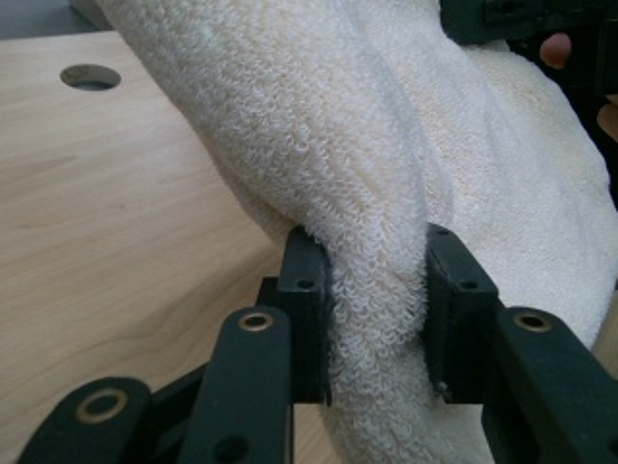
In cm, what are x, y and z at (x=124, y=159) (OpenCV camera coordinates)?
(-14.0, -5.5, 32.1)

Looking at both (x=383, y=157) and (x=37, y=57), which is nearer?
(x=383, y=157)

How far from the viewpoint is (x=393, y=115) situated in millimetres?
90

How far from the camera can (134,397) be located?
59 millimetres

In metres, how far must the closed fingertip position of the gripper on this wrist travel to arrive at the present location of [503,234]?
0.048

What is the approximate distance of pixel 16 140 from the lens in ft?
1.014

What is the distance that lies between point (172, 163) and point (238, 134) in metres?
0.266

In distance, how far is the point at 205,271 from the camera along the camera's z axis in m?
0.266

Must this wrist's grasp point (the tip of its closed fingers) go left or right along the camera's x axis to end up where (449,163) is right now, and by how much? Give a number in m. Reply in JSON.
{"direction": "right", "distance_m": 0.028}

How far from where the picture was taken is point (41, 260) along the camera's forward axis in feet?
0.805

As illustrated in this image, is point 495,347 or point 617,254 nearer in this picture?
point 495,347

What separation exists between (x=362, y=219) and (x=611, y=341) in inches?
12.53

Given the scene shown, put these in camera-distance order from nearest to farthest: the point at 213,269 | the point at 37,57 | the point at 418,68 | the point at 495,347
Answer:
the point at 495,347
the point at 418,68
the point at 213,269
the point at 37,57

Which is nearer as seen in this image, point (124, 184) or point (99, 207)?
point (99, 207)

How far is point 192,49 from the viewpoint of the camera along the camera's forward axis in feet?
0.263

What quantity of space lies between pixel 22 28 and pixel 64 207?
162.7 cm

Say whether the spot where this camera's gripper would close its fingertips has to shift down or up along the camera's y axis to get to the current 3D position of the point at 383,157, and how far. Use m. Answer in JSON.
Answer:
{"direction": "up", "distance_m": 0.022}

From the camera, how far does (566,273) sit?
0.135 m

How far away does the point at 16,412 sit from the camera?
0.189m

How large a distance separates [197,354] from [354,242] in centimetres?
17.1

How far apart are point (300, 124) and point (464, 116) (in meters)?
0.081

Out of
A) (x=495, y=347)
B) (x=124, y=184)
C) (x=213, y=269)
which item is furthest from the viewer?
(x=124, y=184)

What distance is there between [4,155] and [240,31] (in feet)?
0.963

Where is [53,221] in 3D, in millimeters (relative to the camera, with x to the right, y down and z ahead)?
(-160, -7, 266)

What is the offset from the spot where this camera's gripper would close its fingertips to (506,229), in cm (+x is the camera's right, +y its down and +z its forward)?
(4.8, -0.7, 1.7)

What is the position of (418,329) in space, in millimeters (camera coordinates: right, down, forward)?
(23, 20, 86)

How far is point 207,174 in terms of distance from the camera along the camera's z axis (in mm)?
331
